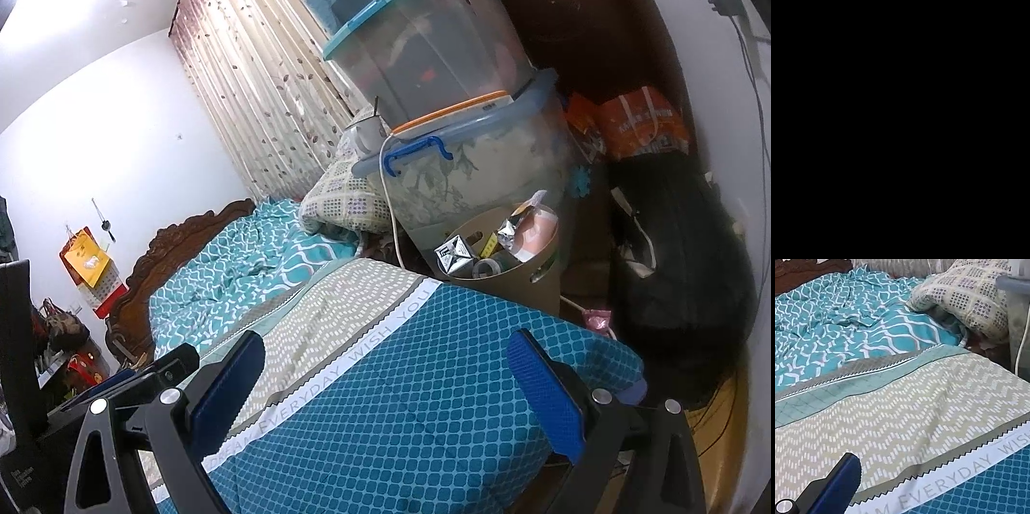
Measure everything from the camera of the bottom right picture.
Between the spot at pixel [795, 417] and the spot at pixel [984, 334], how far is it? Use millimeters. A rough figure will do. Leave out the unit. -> 624
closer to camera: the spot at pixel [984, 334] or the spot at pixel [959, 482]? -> spot at pixel [959, 482]
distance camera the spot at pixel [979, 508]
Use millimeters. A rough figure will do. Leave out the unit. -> 255
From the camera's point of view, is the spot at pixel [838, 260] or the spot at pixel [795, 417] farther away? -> spot at pixel [838, 260]
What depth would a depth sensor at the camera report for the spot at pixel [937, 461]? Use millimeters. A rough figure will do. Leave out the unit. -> 339
